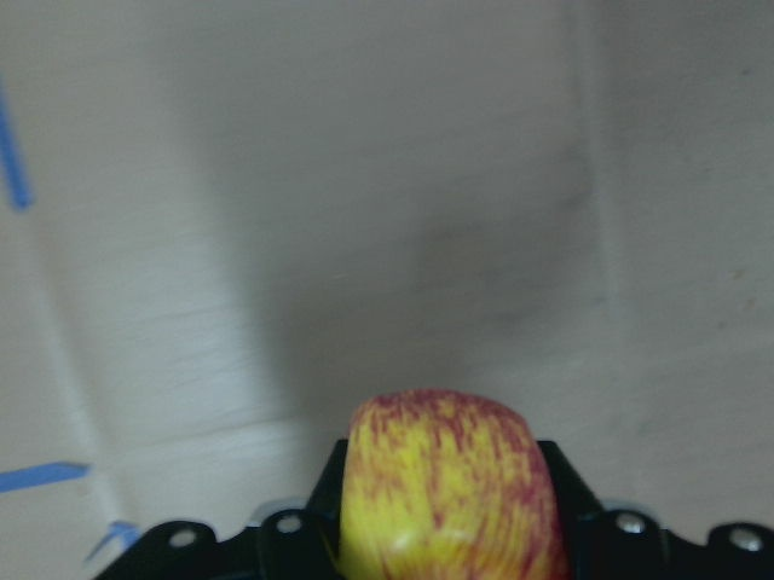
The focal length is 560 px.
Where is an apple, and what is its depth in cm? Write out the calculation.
Position in the image: (448, 489)
Endpoints: (342, 485), (552, 485)
Apparent span = 552 - 342 = 210 px
True span: about 4.7 cm
Distance = focal length * true span / apparent span = 560 * 4.7 / 210 = 12.5 cm
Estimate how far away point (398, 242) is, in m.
0.211
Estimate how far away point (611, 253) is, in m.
0.208
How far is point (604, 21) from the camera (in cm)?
19.3
